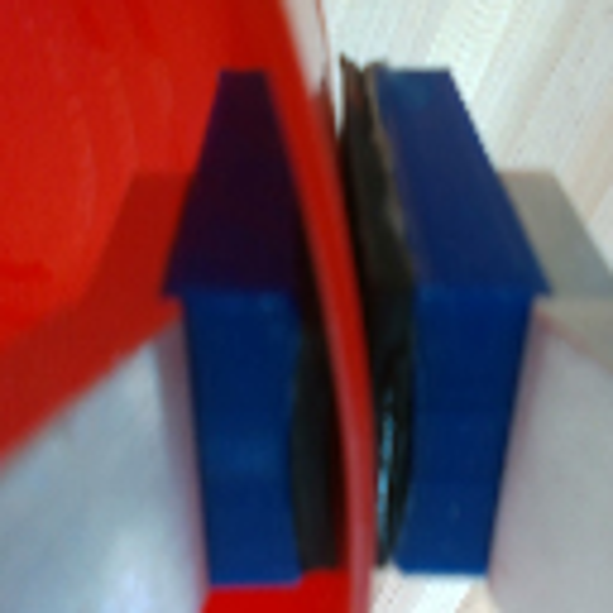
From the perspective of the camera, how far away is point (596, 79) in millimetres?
335

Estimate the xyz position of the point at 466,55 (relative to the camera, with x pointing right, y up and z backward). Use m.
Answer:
(0.086, 0.101, -0.323)

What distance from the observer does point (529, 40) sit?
12.73 inches

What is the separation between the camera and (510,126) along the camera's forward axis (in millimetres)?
340

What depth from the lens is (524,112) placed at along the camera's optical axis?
13.29 inches

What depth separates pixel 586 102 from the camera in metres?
0.340

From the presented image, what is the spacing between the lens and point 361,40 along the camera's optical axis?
0.314 meters

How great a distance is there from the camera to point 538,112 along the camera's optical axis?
0.338 m

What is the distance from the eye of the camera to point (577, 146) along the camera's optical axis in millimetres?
348

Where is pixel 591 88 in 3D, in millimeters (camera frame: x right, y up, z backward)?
(160, 91, -337)

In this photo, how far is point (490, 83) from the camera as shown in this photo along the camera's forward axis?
0.329m
